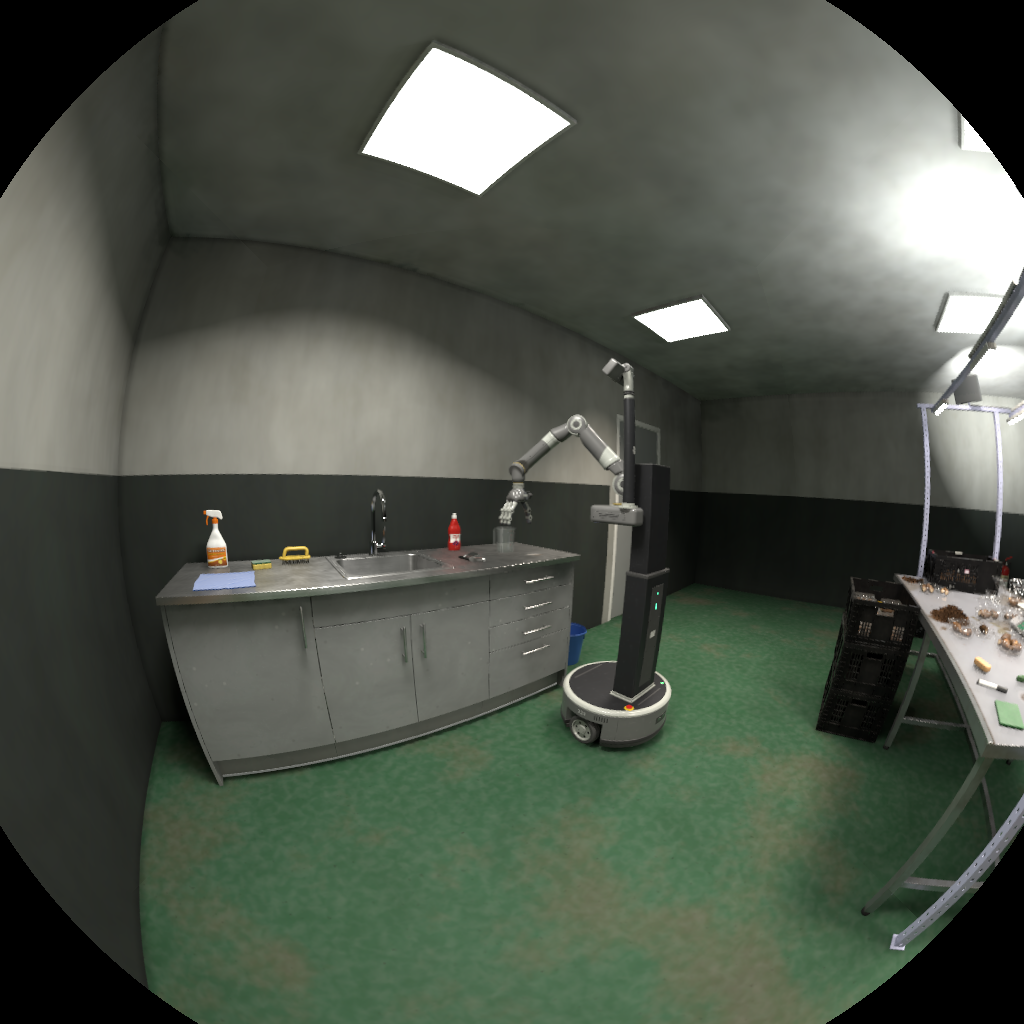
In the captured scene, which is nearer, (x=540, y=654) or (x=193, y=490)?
(x=193, y=490)

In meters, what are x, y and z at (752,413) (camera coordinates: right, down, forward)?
(3.284, -1.345, 4.063)

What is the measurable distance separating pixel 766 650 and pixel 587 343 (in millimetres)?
3162

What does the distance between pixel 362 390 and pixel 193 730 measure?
216.2 centimetres

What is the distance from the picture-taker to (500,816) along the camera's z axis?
108.9cm

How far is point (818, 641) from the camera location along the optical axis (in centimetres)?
237.6

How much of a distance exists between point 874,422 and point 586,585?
4131mm

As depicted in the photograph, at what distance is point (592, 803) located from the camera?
1.15 metres

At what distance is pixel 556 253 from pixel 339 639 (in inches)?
90.42

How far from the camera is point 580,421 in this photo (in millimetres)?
1761

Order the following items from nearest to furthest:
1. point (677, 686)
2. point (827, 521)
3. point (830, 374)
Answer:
point (677, 686) → point (830, 374) → point (827, 521)

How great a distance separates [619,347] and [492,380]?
155.5cm

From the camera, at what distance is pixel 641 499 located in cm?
156.1

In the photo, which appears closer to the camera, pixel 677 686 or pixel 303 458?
pixel 303 458

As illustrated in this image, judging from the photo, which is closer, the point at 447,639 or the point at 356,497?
the point at 447,639

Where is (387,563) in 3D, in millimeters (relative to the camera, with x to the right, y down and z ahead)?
(-677, 280, 1876)

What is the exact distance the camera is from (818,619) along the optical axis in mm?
2880

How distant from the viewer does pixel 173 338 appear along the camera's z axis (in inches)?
43.50

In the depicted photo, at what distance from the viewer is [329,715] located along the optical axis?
1255mm

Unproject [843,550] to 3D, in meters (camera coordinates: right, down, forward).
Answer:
(4.085, 0.474, 3.118)

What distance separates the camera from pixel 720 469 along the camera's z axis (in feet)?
14.79

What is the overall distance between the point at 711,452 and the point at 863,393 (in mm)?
2421

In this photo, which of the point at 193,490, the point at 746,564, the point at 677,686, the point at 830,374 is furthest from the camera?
the point at 746,564
